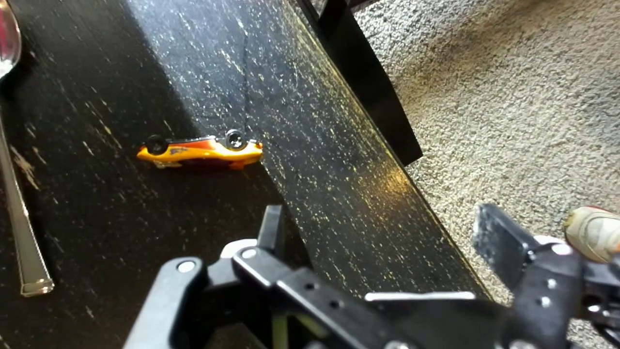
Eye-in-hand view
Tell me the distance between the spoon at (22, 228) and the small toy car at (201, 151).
11.6 cm.
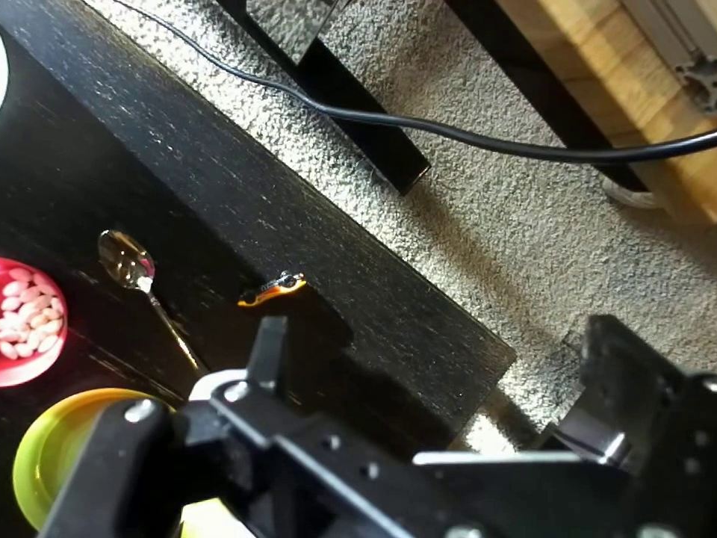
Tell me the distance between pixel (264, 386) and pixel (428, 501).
5.7 cm.
